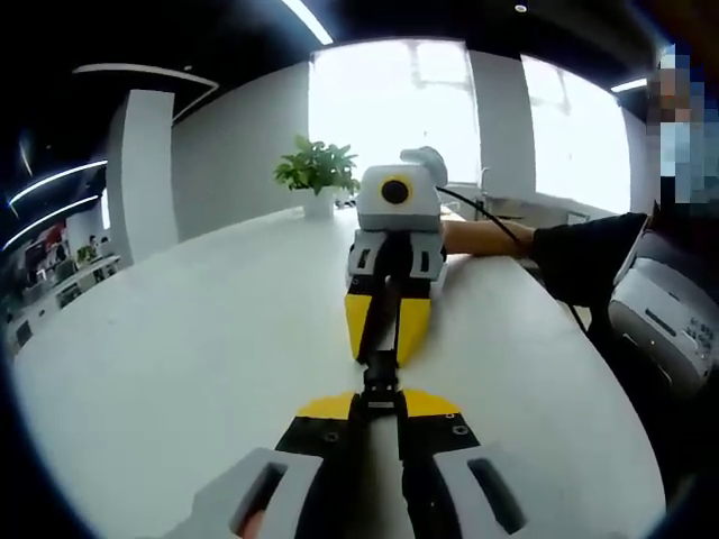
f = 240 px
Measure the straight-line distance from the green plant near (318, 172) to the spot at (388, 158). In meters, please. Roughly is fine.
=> 1.54m
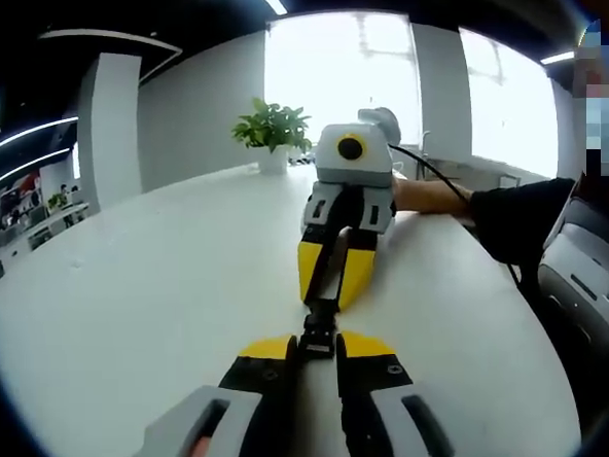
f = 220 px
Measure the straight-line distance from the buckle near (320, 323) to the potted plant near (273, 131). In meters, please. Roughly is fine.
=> 0.92m
